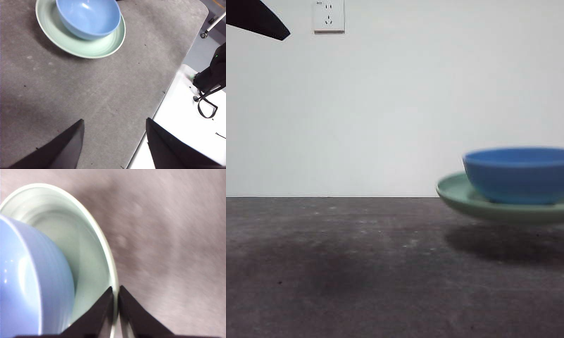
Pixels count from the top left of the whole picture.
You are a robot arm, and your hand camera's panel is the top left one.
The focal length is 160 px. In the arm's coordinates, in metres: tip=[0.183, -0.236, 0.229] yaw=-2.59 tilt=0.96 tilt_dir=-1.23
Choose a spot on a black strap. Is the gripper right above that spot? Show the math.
Black strap: at (212, 104)
Going straight down, the gripper lands at: (83, 161)
Gap right in the picture: about 0.357 m
Gap up in the picture: about 0.163 m
Picture right, in the arm's axes = (cos(yaw), sin(yaw)) = (cos(-2.59), sin(-2.59)) = (-0.852, -0.524)
Picture up, in the arm's axes = (-sin(yaw), cos(yaw)) = (0.524, -0.852)
Move = gap right * picture right + gap up * picture up = 0.357 * (-0.852, -0.524) + 0.163 * (0.524, -0.852) = (-0.219, -0.326) m
Target = tip + move = (0.183, -0.236) + (-0.219, -0.326) = (-0.036, -0.562) m
Length of the move = sqrt((-0.219)^2 + (-0.326)^2) = 0.393 m
Lined up (within 0.02 m)? 0.393 >= 0.02, so no
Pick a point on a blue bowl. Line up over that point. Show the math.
Blue bowl: at (88, 17)
Going straight down, the gripper lands at: (83, 161)
Gap right in the picture: about -0.028 m (measured parallel to the ground, though from here the point appears right of the landing spot)
Gap up in the picture: about 0.338 m
Picture right, in the arm's axes = (cos(yaw), sin(yaw)) = (cos(-2.59), sin(-2.59)) = (-0.852, -0.524)
Picture up, in the arm's axes = (-sin(yaw), cos(yaw)) = (0.524, -0.852)
Move = gap right * picture right + gap up * picture up = -0.028 * (-0.852, -0.524) + 0.338 * (0.524, -0.852) = (0.201, -0.273) m
Target = tip + move = (0.183, -0.236) + (0.201, -0.273) = (0.384, -0.509) m
Length of the move = sqrt(0.201^2 + (-0.273)^2) = 0.339 m
Already lined up (within 0.02 m)? 0.339 >= 0.02, so no
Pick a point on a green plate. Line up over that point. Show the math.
Green plate: at (88, 49)
Going straight down, the gripper lands at: (83, 161)
Gap right in the picture: about -0.017 m (measured parallel to the ground, though from here the point appears right of the landing spot)
Gap up in the picture: about 0.251 m
Picture right, in the arm's axes = (cos(yaw), sin(yaw)) = (cos(-2.59), sin(-2.59)) = (-0.852, -0.524)
Picture up, in the arm's axes = (-sin(yaw), cos(yaw)) = (0.524, -0.852)
Move = gap right * picture right + gap up * picture up = -0.017 * (-0.852, -0.524) + 0.251 * (0.524, -0.852) = (0.146, -0.205) m
Target = tip + move = (0.183, -0.236) + (0.146, -0.205) = (0.329, -0.441) m
Length of the move = sqrt(0.146^2 + (-0.205)^2) = 0.252 m
Already lined up (within 0.02 m)? 0.252 >= 0.02, so no
